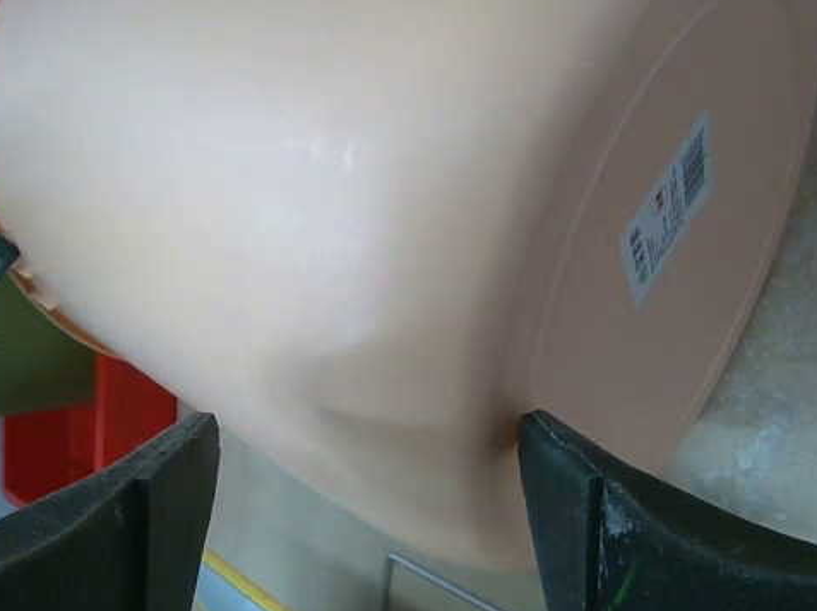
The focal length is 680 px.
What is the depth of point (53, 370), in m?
0.611
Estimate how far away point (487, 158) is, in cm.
12.0
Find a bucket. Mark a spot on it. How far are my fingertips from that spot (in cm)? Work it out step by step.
Where the fingertips would meet: at (367, 422), depth ≈ 15.0 cm
Bucket: at (379, 189), depth ≈ 12.9 cm
Forward = object depth - fingertip depth = 12.9 - 15.0 = -2.1 cm
Right of the fingertips ≈ 0.2 cm
Down from the fingertips ≈ -4.7 cm
Total distance = √(forward² + right² + down²) = √((-2.1)² + 0.2² + (-4.7)²) = 5.2 cm
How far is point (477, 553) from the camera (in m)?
0.168
